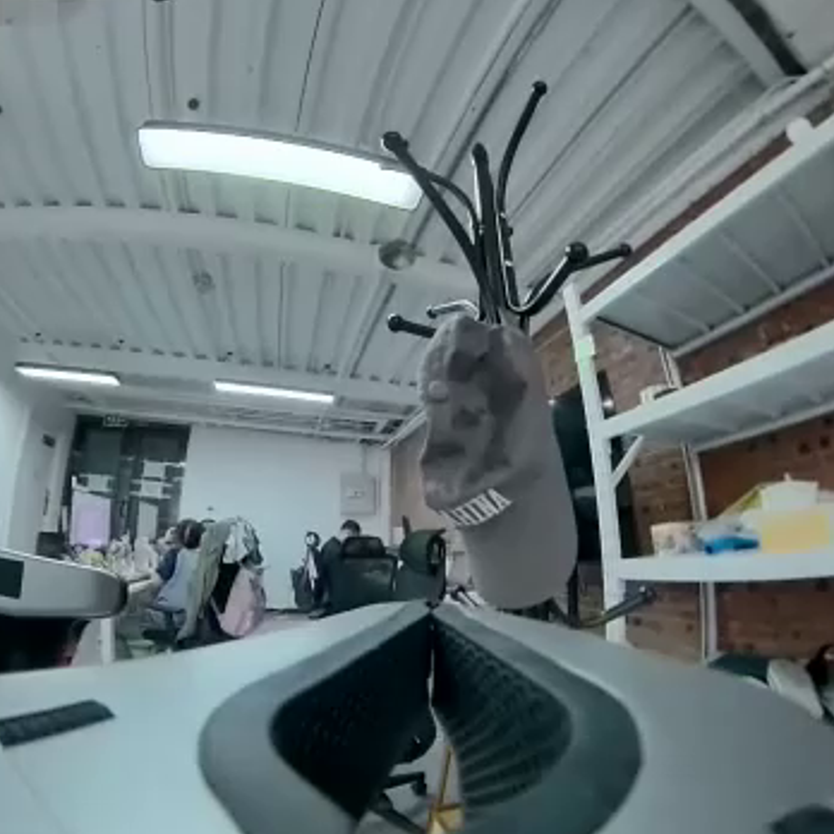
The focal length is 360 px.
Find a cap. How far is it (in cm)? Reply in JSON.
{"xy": [492, 475], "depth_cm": 27.6}
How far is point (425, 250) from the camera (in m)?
2.224
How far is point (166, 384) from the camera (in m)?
3.627
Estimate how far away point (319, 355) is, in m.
3.517
